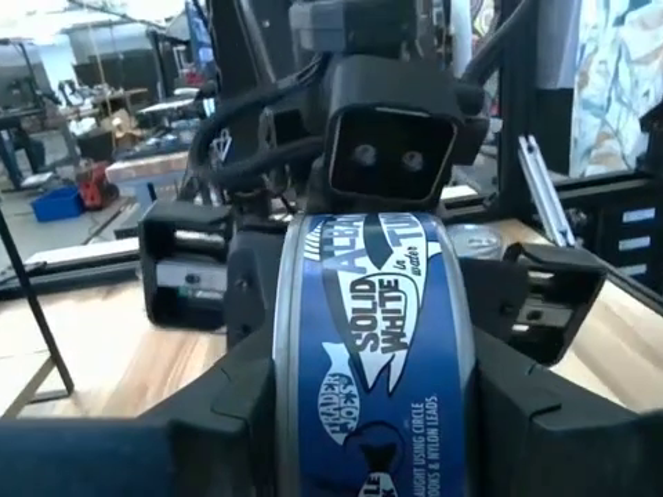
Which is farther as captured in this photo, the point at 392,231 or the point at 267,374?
the point at 392,231

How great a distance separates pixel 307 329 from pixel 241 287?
0.085 m

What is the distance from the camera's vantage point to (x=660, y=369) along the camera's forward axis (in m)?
0.327

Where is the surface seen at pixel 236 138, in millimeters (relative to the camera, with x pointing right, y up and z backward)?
(-107, 124, -506)

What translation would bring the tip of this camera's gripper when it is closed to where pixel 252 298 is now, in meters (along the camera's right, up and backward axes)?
(-0.036, 0.002, -0.050)

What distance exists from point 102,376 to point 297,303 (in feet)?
1.329

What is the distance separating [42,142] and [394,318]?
5.435m

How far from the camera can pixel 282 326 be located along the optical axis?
8.0 centimetres

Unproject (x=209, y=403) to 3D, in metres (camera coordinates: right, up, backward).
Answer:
(-0.017, -0.021, -0.061)

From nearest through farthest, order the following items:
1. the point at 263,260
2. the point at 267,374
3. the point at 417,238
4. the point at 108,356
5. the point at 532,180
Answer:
the point at 267,374, the point at 417,238, the point at 263,260, the point at 108,356, the point at 532,180

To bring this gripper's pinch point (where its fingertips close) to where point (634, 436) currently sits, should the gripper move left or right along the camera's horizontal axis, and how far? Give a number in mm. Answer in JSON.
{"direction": "right", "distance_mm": 21}

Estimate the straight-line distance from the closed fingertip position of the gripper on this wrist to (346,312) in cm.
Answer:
3.1

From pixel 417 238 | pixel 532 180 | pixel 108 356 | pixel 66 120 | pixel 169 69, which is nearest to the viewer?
pixel 417 238

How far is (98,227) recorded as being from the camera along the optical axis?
3.884 metres

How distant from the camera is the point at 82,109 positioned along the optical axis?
13.931 feet

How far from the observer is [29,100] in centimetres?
426.0

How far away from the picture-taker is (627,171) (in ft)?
2.213

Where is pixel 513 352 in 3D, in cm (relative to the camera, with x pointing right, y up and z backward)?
(3.2, -1.9, -8.0)

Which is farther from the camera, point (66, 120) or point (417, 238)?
point (66, 120)

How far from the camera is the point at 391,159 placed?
15.3 centimetres

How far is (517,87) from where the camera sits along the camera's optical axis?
556 mm

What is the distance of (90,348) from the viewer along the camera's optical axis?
45.9 cm

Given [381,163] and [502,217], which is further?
[502,217]

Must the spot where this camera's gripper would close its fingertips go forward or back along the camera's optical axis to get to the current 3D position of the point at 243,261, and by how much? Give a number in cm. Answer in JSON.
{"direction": "forward", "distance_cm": 4.5}

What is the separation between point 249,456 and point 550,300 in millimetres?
159

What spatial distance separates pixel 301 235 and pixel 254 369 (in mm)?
32

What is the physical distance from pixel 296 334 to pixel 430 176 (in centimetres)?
9.8
